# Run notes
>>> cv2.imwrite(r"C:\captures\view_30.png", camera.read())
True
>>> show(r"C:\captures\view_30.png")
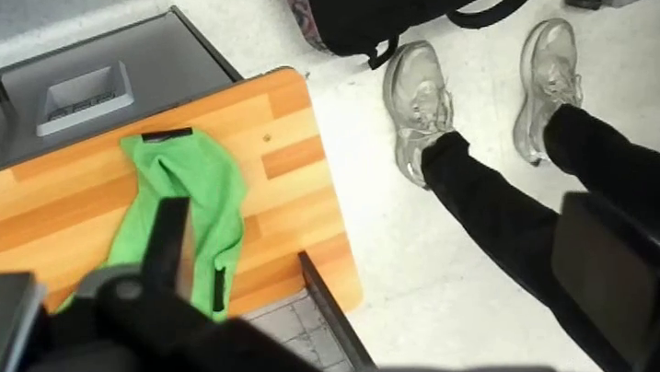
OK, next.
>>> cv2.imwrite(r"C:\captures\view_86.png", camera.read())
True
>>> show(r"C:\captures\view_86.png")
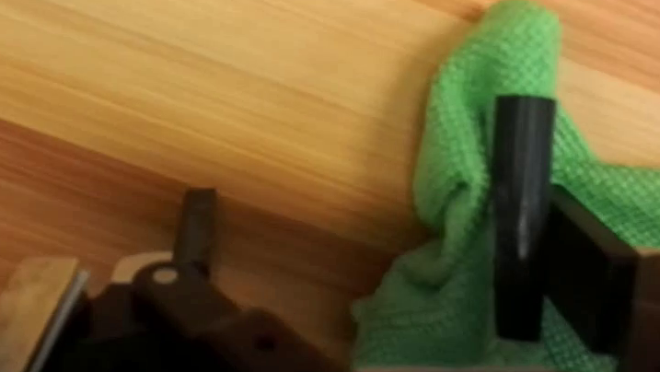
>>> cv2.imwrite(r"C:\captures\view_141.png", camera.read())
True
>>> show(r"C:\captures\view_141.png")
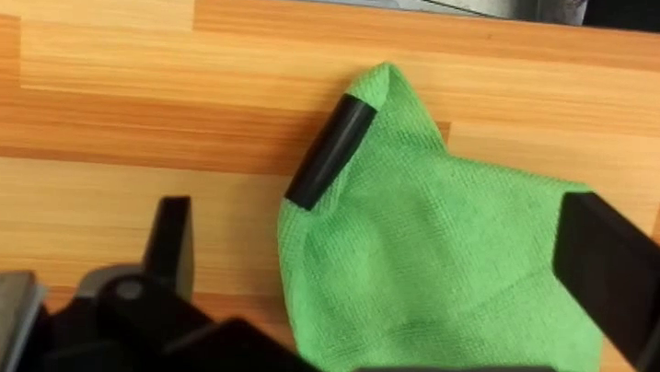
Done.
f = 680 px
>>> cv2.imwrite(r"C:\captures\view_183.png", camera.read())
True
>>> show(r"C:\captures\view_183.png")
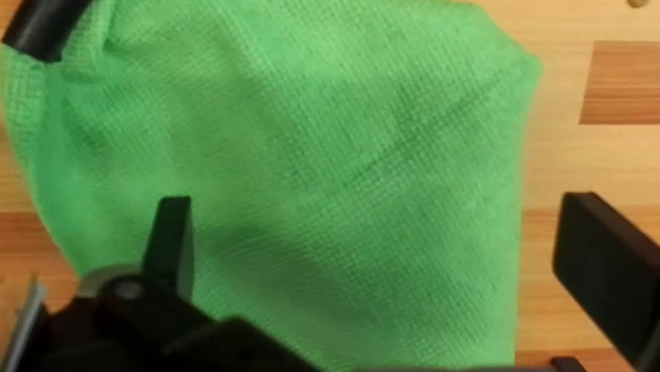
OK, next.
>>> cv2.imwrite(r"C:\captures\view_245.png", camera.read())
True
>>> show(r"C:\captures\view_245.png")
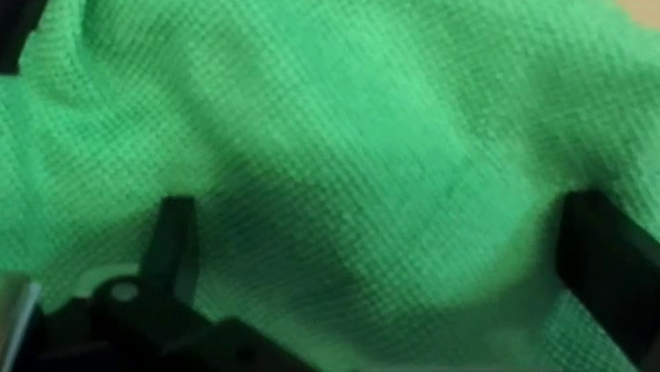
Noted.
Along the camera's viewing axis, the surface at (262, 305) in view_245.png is 0.16 m out.
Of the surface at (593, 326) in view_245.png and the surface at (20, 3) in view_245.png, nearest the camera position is the surface at (20, 3) in view_245.png.
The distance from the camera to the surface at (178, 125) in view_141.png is 0.29 m.
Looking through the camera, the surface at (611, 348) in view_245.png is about 0.16 m away.
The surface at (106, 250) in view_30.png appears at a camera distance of 0.66 m.
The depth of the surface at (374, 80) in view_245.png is 0.15 m.
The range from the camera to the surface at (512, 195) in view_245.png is 0.16 m.
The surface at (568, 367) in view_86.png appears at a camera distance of 0.16 m.
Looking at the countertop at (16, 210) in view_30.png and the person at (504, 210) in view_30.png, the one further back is the person.
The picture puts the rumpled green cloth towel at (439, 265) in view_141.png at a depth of 0.29 m.
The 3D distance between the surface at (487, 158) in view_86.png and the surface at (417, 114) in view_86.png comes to 0.02 m.
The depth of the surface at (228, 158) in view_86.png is 0.16 m.
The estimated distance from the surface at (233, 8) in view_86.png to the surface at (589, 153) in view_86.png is 0.09 m.
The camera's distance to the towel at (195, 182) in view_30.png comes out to 0.63 m.
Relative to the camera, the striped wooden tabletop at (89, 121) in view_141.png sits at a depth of 0.28 m.
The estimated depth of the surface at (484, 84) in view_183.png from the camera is 0.20 m.
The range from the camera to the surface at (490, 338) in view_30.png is 1.67 m.
